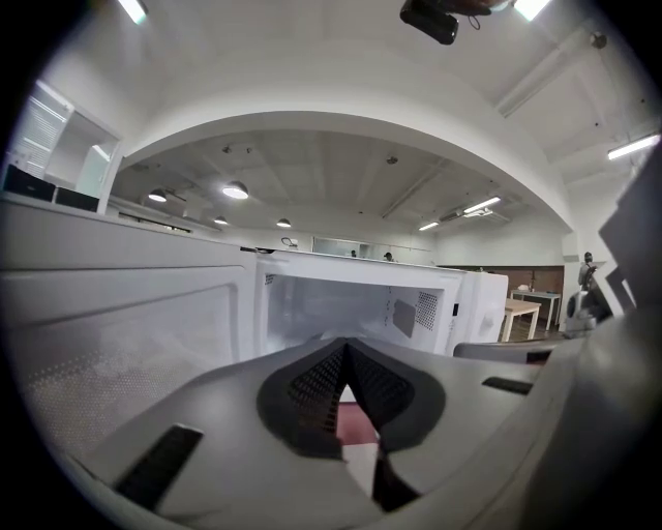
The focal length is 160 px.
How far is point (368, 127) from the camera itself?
0.987 meters

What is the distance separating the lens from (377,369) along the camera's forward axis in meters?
0.074

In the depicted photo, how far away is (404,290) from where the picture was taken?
367mm

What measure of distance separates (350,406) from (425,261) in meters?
4.512

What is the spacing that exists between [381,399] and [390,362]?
2.3cm

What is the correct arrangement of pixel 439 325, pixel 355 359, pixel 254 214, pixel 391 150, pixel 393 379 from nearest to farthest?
pixel 393 379, pixel 355 359, pixel 439 325, pixel 391 150, pixel 254 214

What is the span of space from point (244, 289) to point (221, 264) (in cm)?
5.3

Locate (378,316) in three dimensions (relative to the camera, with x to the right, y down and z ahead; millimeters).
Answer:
(129, 171, 483)

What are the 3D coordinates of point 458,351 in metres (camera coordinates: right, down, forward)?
(0.115, 0.084, 0.115)

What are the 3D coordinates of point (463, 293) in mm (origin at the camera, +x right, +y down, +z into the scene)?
(215, 52, 223)

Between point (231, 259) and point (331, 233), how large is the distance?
12.303ft

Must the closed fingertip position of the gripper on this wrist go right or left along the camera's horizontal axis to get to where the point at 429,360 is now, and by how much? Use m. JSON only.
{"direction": "right", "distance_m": 0.039}

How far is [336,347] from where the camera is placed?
93 millimetres

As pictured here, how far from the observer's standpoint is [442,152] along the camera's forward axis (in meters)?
1.063

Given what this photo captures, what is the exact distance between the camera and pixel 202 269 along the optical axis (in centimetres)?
9.9

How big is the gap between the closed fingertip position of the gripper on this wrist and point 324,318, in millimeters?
384

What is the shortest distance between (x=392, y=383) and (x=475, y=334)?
249 millimetres

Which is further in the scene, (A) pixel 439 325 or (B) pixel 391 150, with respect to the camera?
(B) pixel 391 150

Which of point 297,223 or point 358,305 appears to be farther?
point 297,223

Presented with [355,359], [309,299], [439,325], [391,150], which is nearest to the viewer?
[355,359]

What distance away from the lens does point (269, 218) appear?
143.36 inches

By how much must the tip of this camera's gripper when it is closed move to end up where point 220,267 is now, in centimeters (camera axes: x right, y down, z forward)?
(-11.3, -5.0, 1.2)

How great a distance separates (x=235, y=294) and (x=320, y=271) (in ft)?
0.356

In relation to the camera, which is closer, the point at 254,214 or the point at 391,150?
the point at 391,150

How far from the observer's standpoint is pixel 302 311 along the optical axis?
462 millimetres

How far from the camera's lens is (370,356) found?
3.13 inches

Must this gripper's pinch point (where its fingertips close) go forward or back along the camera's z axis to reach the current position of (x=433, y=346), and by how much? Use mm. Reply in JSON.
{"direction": "forward", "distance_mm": 117}
